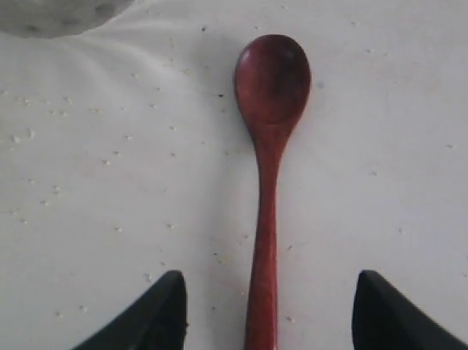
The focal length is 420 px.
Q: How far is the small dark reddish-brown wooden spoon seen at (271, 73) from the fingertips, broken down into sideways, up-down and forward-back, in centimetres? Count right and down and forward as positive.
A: +0.1, -5.0, +13.7
